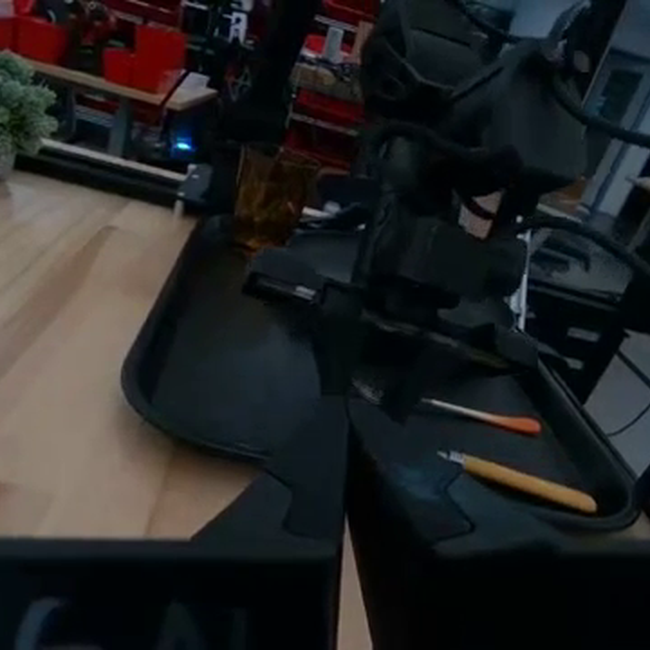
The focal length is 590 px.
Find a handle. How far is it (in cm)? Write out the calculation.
Position in the image: (511, 481)
Edge pixels: (463, 462), (596, 507)
Size in the image = √((596 - 463)² + (507 - 462)²) = 140 px
Actual size ≈ 9.2 cm
Depth = focal length · actual size / size in the image = 590 · 9.2 / 140 = 38.8 cm
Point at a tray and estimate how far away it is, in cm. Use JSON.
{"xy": [217, 378], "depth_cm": 41.6}
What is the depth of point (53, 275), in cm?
49.1
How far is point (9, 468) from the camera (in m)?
0.290
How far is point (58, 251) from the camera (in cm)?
53.7
